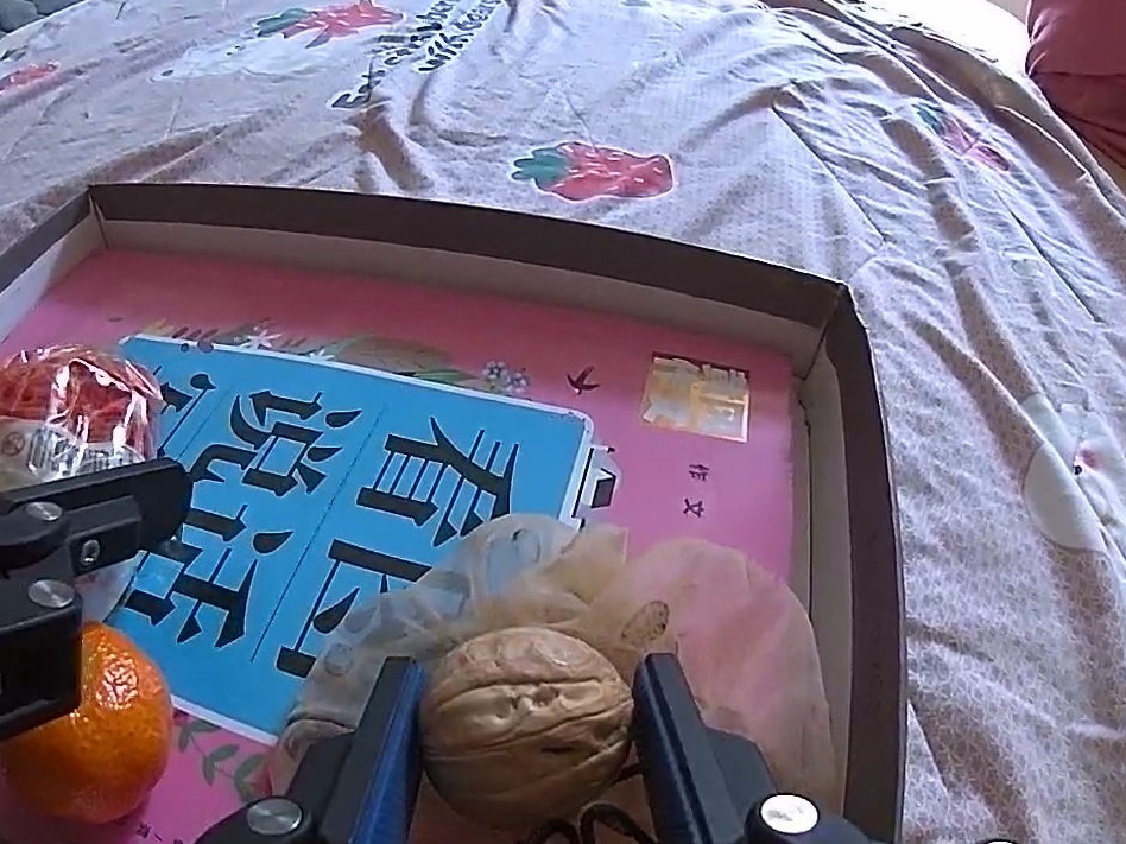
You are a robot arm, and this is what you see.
> Is it true that the pink-and-blue book at [427, 420] is closer to the camera than the drawstring fabric pouch at [664, 598]?
No.
> Scrolling through this picture from its lower end, which of the drawstring fabric pouch at [664, 598] or the pink-and-blue book at [427, 420] do you come across first?
The drawstring fabric pouch.
> Of the two ends of the x-interval covering the drawstring fabric pouch at [664, 598] and the pink-and-blue book at [427, 420], which, left or right, is set by the pink-and-blue book at [427, 420]?
Left.
> If objects in the photo were listed from top to bottom, which of the drawstring fabric pouch at [664, 598] or the walnut at [527, 729] would come later?
The walnut.
> A list of the two items meant to run from right to left was accidentally written left to right. Which item heads that mistaken list, the walnut at [527, 729] or the mandarin at [106, 723]?
The mandarin.
